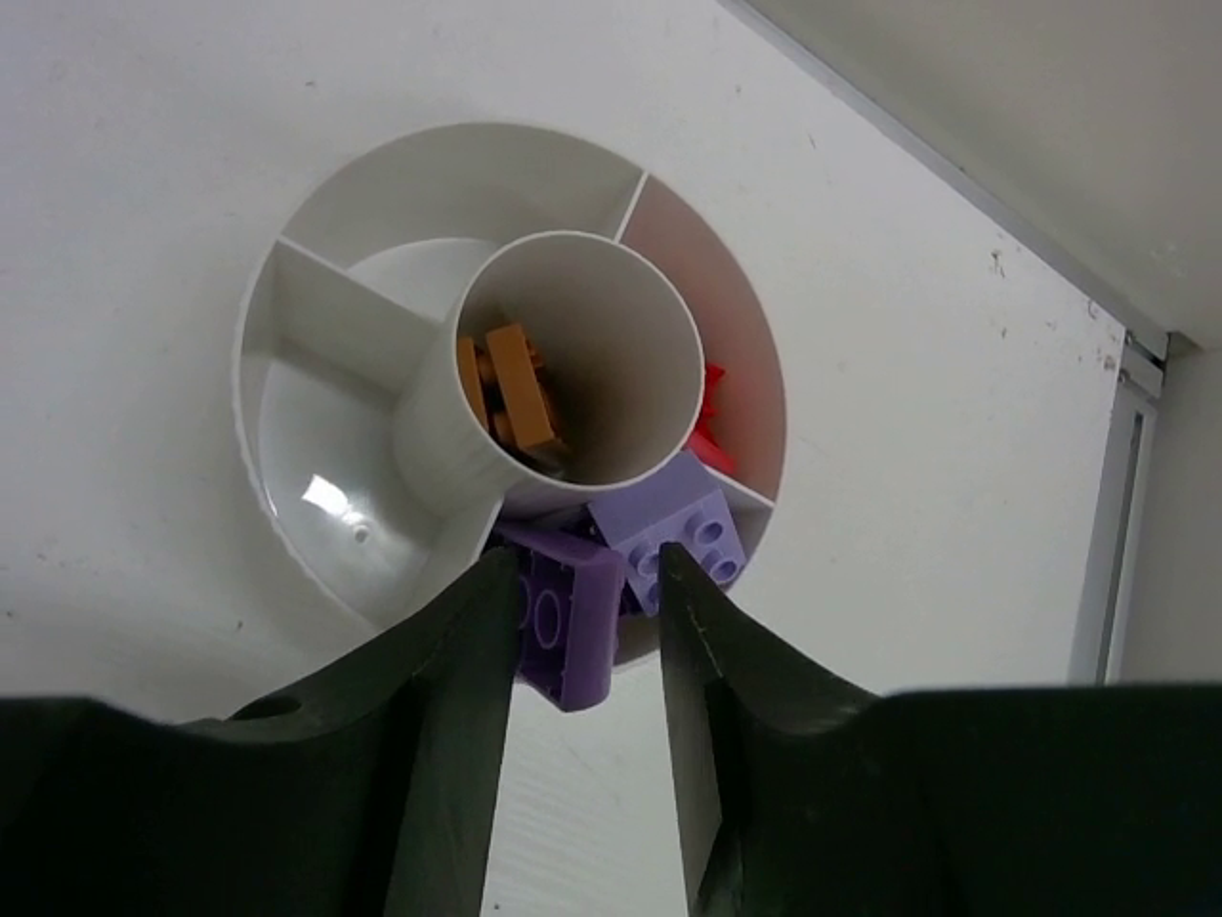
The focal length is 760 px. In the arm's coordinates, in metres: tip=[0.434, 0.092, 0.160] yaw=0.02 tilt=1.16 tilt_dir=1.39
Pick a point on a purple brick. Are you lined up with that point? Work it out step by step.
Purple brick: pixel (569, 577)
Going straight down, the gripper lands at: (557, 570)
Error right in the image ≈ 0.004 m
Error up in the image ≈ -0.001 m
Image right, in the arm's axes = (cos(yaw), sin(yaw)) = (cos(0.02), sin(0.02)) = (1.000, 0.020)
Image up, in the arm's axes = (-sin(yaw), cos(yaw)) = (-0.020, 1.000)
Move = error right × image right + error up × image up = 0.004 × (1.000, 0.020) + (-0.001) × (-0.020, 1.000) = (0.004, -0.001) m
New position = tip + move = (0.434, 0.092) + (0.004, -0.001) = (0.438, 0.091) m
Length of the move = √(0.004² + (-0.001)²) = 0.004 m
Lined up (within 0.02 m)? 0.004 < 0.02, so yes
